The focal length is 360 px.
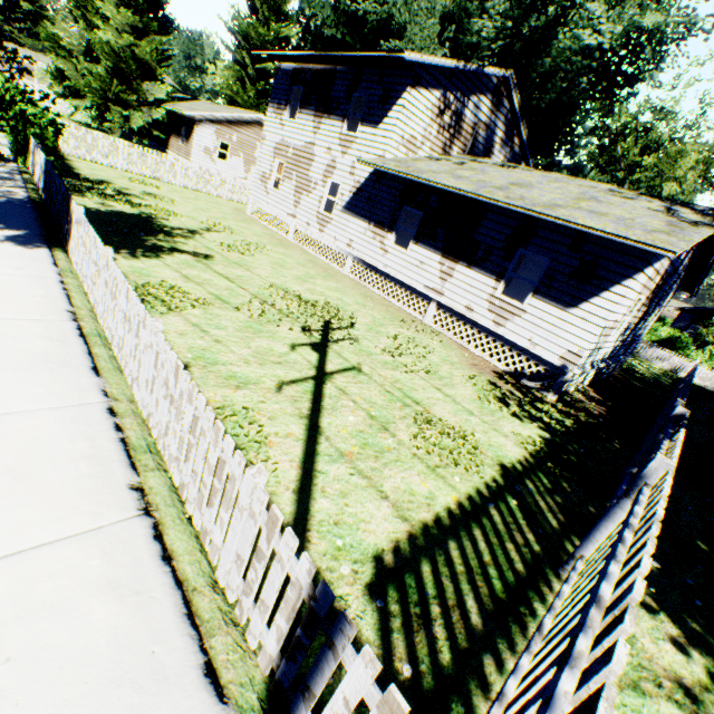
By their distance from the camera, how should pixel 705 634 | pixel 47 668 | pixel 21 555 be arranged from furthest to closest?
pixel 705 634 > pixel 21 555 > pixel 47 668

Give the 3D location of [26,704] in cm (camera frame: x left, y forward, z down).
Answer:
(193, 208, 203)

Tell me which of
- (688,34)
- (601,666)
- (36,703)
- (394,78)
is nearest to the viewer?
(601,666)

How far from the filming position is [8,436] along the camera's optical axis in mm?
3533

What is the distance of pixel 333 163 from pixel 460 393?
43.2 feet

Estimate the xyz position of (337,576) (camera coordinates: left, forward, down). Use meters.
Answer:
(0.19, 3.53, 2.17)

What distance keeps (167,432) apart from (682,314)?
197ft

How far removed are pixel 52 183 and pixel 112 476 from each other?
965 cm

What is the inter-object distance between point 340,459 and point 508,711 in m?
3.08

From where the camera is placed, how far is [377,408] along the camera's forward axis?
6.69m

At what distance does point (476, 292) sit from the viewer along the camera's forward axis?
1200 centimetres

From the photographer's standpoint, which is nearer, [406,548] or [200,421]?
[200,421]

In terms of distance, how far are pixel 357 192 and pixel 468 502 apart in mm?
14060

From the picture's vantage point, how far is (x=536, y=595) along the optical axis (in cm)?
415

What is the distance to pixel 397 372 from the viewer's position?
8562 millimetres

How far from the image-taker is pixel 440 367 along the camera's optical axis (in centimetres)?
985

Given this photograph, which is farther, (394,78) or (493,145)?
(493,145)

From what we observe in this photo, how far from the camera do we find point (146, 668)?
2.39 meters

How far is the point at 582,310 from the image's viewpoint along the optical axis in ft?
32.4

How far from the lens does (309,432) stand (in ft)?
17.6

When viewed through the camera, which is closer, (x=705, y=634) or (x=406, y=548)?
(x=406, y=548)

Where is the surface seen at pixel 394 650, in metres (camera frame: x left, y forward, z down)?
(-0.33, 3.11, 2.56)

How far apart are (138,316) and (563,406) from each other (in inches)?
429
